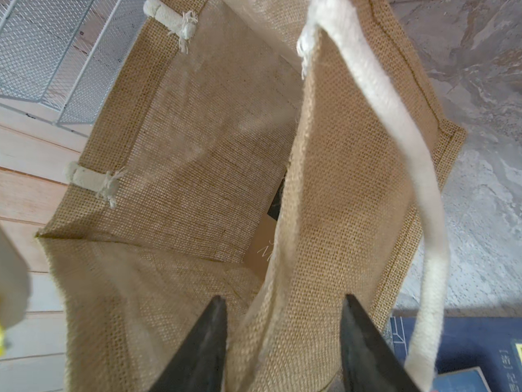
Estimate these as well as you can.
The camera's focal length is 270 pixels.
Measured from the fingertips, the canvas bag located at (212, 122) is 8 inches away.
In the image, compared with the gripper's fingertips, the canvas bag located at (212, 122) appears higher.
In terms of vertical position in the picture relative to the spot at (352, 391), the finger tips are further up.
